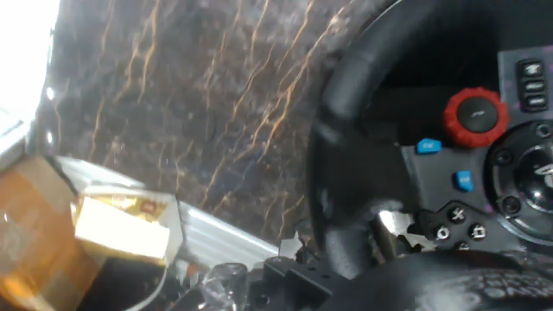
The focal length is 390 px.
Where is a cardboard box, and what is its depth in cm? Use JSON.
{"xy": [48, 269], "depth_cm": 47.3}
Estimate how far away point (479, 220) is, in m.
0.226
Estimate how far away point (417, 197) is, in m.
0.228
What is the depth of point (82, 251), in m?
0.526
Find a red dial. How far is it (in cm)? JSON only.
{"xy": [477, 112], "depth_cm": 22.9}
